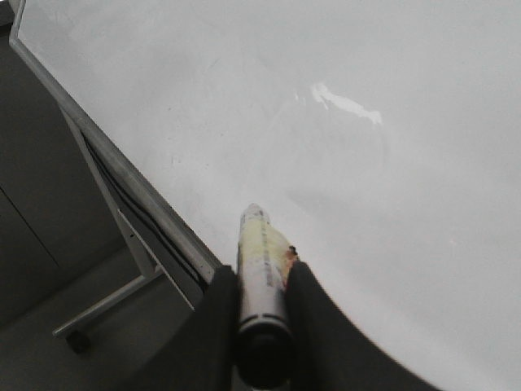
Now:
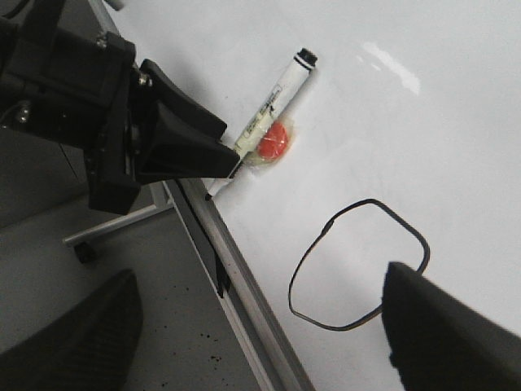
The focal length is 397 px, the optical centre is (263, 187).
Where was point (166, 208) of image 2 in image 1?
[155, 276]
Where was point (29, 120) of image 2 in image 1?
moved
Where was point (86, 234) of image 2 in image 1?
[77, 321]
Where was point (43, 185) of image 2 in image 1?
[25, 280]
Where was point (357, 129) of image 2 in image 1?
[290, 91]
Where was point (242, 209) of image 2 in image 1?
[205, 207]
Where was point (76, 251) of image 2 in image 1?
[68, 342]
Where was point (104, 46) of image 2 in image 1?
moved
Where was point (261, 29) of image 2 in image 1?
[189, 37]
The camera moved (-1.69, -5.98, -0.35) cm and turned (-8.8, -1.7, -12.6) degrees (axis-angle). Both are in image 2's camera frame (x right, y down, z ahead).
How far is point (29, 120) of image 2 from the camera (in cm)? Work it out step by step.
In image 1: it moved, so can't triangulate
Depth by eye ≈ 21.3 cm
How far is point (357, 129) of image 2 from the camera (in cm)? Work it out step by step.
In image 1: (290, 91)
Lens distortion: small
Corrected for the turn = (290, 91) rotated by (8.8, 1.7, 12.6) degrees = (332, 34)
Parallax in y = 34 - 129 = -95 px
Pixels from centre = 34 - 187 = -153 px
Depth = (focal length × move down - pixels from centre × move ahead) / parallax = (397 × (-5.98) - (-153) × (-0.35)) / (-95) = (-2374.06 - 53.55) / (-95) = -2427.61 / (-95) = 25.6 cm
